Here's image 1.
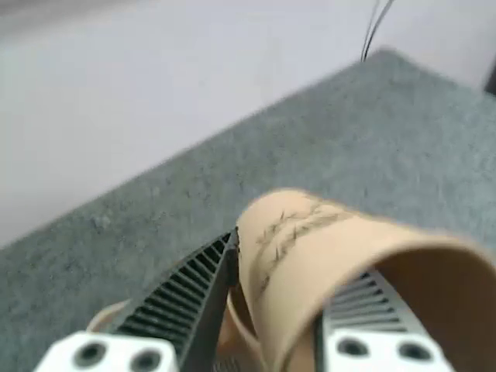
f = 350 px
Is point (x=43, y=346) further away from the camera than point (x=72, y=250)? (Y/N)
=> N
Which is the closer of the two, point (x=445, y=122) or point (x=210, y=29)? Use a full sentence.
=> Of the two, point (x=445, y=122) and point (x=210, y=29), the one nearest the camera is point (x=210, y=29).
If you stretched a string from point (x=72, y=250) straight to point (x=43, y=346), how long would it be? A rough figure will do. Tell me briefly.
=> The distance of point (x=72, y=250) from point (x=43, y=346) is about 10 centimeters.
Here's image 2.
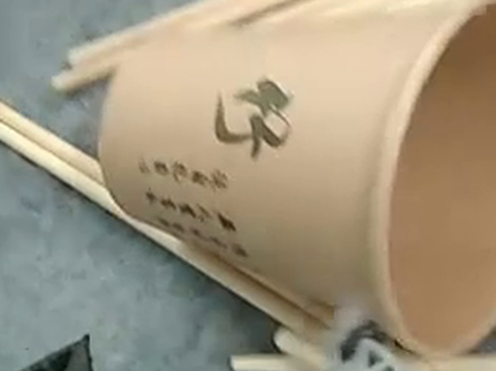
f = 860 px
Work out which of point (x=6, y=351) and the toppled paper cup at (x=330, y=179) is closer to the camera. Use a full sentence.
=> In the depth comparison of point (x=6, y=351) and the toppled paper cup at (x=330, y=179), the closer one is the toppled paper cup at (x=330, y=179).
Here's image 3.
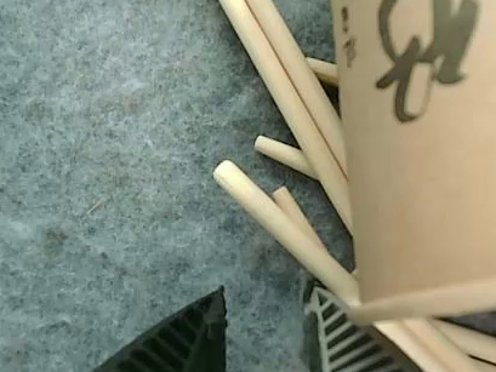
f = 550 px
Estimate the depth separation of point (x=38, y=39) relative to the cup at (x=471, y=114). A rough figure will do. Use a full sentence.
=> The depth gap between the cup at (x=471, y=114) and the farther point (x=38, y=39) is 8 centimeters.
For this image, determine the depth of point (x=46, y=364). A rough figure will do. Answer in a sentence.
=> The distance from the camera to point (x=46, y=364) comes out to 14 centimeters.
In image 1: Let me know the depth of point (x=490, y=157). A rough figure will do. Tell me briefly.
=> From the lens, point (x=490, y=157) is about 43 centimeters away.
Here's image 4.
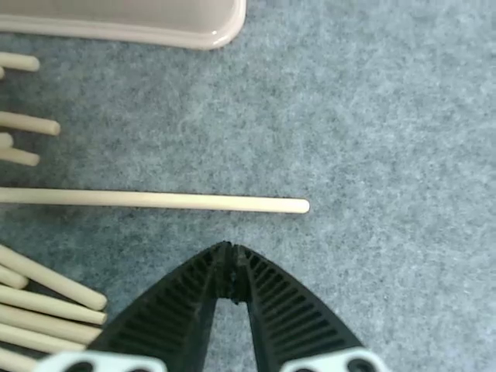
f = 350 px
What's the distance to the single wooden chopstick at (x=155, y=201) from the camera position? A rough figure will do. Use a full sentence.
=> Looking through the camera, the single wooden chopstick at (x=155, y=201) is about 14 centimeters away.
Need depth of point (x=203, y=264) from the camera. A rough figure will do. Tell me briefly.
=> The z-distance from the camera to point (x=203, y=264) is 11 centimeters.
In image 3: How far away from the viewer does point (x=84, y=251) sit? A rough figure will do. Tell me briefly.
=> The depth of point (x=84, y=251) is 14 centimeters.
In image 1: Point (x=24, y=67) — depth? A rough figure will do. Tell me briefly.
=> Along the camera's viewing axis, point (x=24, y=67) is 31 centimeters out.
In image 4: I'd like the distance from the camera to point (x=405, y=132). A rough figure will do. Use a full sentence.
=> Seen from the camera, point (x=405, y=132) lies at a depth of 15 centimeters.
